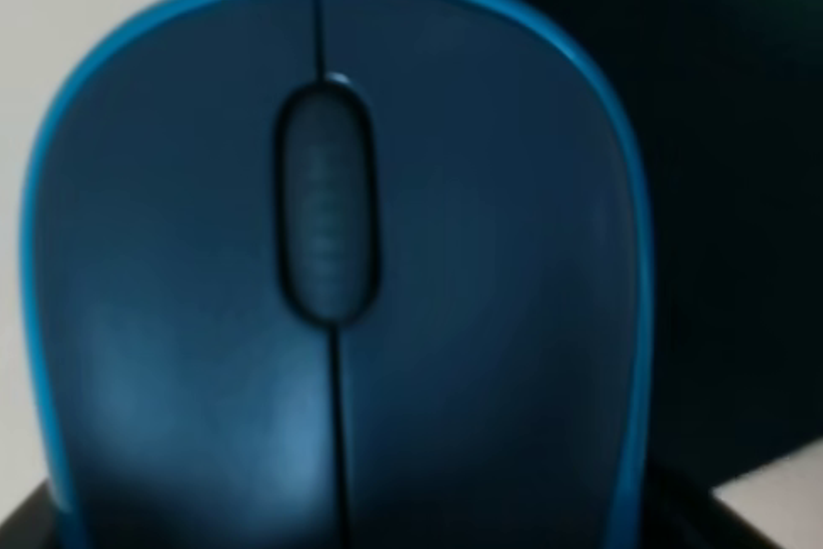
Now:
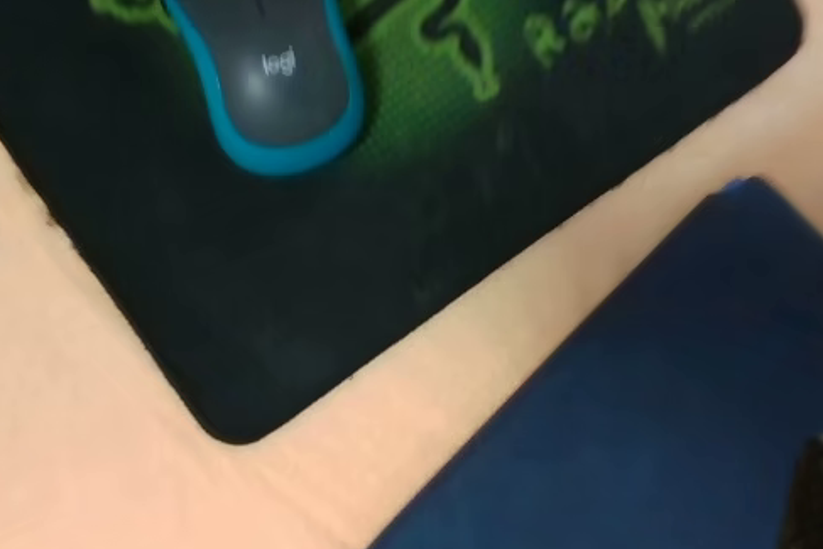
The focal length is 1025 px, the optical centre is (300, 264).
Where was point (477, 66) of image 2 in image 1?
out of view
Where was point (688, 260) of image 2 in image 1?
out of view
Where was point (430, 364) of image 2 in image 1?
out of view
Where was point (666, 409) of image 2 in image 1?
out of view
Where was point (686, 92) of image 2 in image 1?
out of view
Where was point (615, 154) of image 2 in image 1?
out of view
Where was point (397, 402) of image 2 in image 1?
out of view
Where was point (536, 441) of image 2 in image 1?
out of view
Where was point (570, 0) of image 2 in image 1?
out of view
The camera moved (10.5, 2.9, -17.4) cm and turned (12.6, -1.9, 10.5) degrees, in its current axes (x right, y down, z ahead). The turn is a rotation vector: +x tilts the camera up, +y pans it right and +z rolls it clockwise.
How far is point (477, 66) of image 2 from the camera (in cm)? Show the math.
Match in image 1: out of view, so can't triangulate
Estimated depth ≈ 38.1 cm
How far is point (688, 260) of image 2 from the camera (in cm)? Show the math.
Match in image 1: out of view, so can't triangulate
Estimated depth ≈ 37.9 cm
